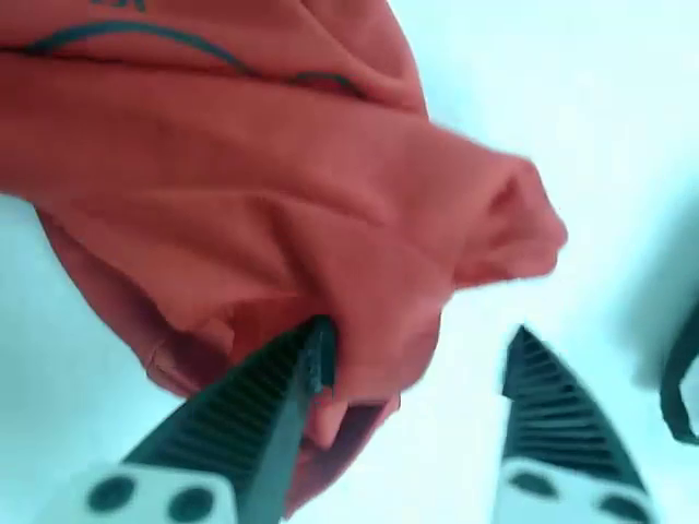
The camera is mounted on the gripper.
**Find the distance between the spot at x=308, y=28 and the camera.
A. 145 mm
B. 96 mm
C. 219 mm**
A

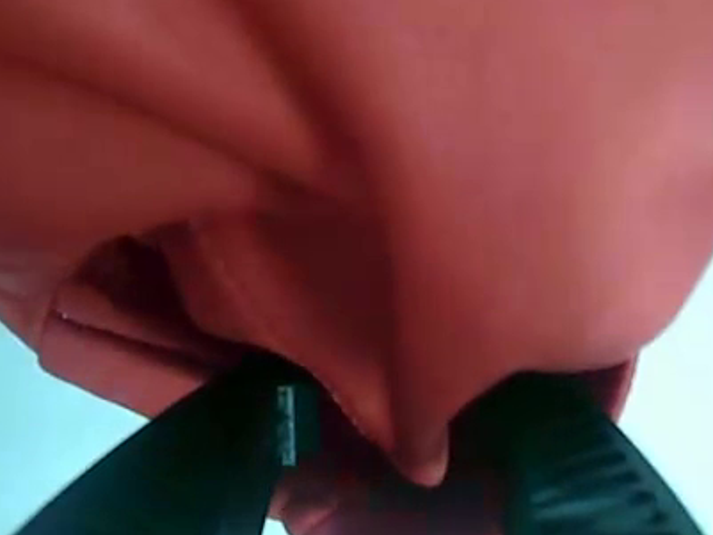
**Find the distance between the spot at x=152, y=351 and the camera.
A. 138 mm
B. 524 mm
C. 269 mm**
A

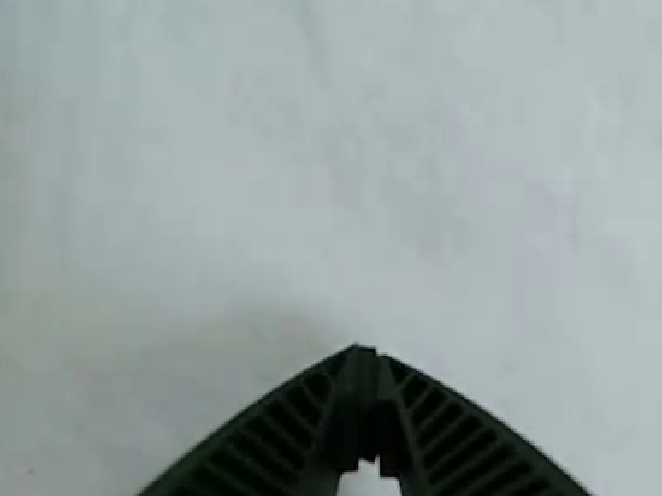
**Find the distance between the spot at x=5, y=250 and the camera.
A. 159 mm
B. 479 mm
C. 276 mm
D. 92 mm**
A

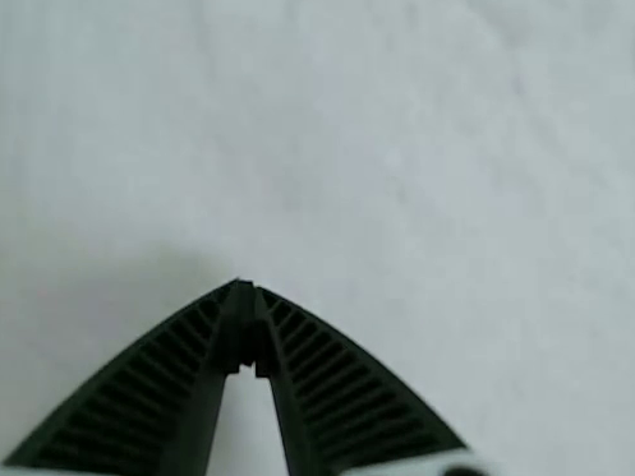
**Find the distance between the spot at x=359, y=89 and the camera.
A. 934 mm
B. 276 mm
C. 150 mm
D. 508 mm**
C

